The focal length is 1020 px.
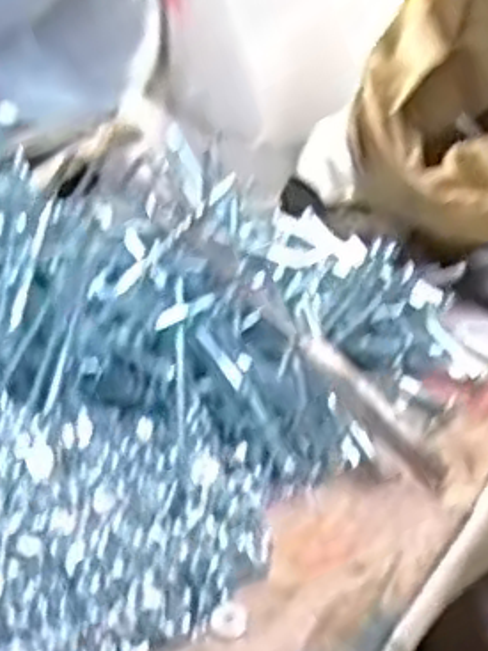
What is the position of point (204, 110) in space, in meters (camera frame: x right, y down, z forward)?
(-0.055, -0.302, 1.457)

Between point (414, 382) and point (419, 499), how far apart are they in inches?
4.23

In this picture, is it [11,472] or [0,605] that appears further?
[11,472]

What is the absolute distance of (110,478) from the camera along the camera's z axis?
56.9 cm

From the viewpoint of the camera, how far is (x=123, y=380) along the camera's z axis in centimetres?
61.9

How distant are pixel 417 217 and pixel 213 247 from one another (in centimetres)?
15.3

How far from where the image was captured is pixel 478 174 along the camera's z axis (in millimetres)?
751

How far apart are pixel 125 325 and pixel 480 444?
0.223 m

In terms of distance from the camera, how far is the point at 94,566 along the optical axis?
0.516 m

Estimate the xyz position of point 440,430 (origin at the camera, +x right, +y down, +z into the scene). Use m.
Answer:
(0.119, 0.063, 0.611)

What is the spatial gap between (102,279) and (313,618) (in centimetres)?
26.1

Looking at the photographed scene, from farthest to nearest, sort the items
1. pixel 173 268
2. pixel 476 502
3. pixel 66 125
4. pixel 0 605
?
pixel 66 125 > pixel 173 268 > pixel 476 502 > pixel 0 605

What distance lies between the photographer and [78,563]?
0.516 m

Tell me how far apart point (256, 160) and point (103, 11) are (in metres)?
0.277

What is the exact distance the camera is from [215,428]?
616 millimetres

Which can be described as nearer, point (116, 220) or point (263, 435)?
point (263, 435)

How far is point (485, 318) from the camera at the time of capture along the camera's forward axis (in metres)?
0.692

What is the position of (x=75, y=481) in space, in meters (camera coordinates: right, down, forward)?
(-0.093, 0.087, 0.560)

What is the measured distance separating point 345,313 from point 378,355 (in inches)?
1.53

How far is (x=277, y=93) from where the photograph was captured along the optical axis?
1369 millimetres

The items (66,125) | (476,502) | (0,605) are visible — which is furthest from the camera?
(66,125)

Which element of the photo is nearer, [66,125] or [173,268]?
[173,268]

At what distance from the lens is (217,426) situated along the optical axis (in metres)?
0.618
